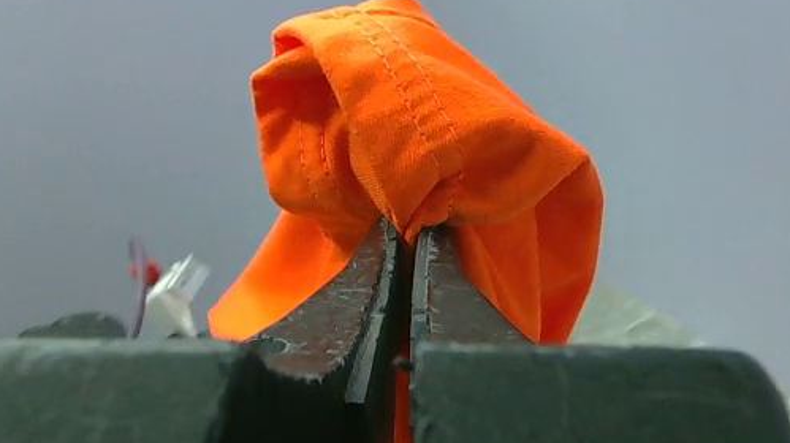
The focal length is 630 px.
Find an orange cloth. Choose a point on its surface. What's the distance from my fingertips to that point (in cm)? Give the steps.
Where the fingertips would meet: pixel (411, 231), depth ≈ 14.9 cm
Orange cloth: pixel (383, 121), depth ≈ 13.0 cm
Forward = object depth - fingertip depth = 13.0 - 14.9 = -1.9 cm
Right of the fingertips ≈ -0.5 cm
Down from the fingertips ≈ -2.5 cm
Total distance = sqrt(forward^2 + right^2 + down^2) = sqrt((-1.9)^2 + (-0.5)^2 + (-2.5)^2) = 3.2 cm
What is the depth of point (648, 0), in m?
0.631
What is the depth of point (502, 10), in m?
0.818
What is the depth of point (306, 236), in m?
0.172
